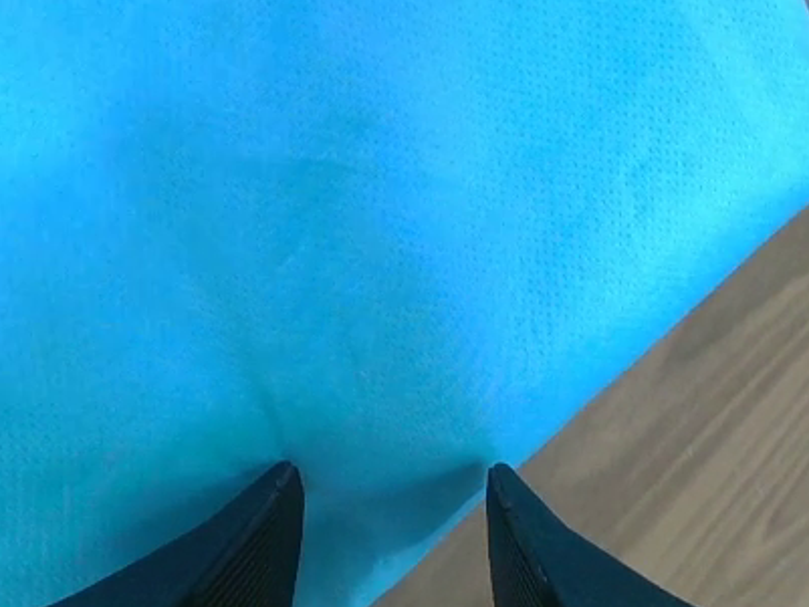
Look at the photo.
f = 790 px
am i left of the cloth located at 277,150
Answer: no
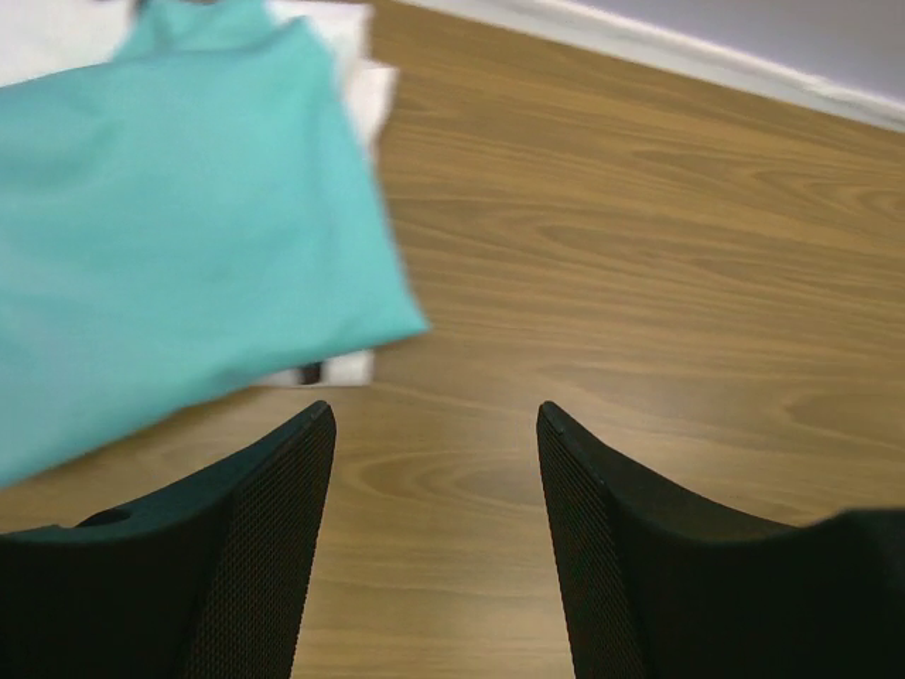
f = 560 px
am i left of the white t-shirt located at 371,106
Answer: no
